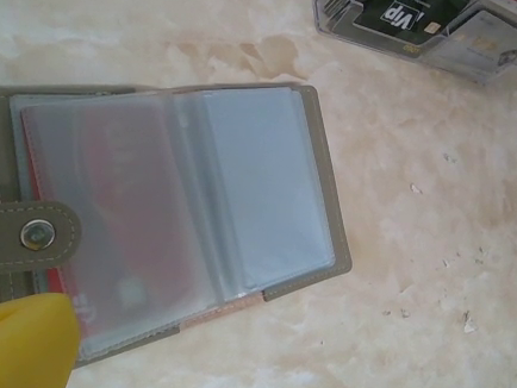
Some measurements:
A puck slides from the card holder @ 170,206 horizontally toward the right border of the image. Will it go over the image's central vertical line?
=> Yes.
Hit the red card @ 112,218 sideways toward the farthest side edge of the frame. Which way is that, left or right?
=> Right.
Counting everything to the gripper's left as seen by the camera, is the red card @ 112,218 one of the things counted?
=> Yes.
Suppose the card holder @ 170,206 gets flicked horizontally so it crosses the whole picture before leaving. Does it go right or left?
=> Right.
